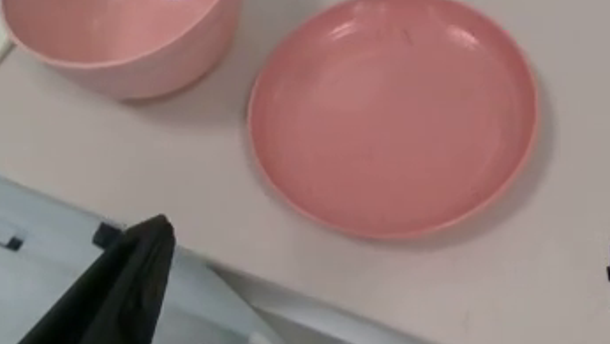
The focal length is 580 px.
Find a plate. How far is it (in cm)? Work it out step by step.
Position in the image: (394, 112)
Edges: (266, 178), (521, 51)
Apparent span = √((521 − 266)² + (178 − 51)²) = 285 px
True span ≈ 17.0 cm
Depth = focal length × true span ÷ apparent span = 580 × 17.0 ÷ 285 = 34.6 cm
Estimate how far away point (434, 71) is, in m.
0.36
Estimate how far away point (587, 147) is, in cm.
33.5
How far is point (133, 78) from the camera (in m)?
0.32
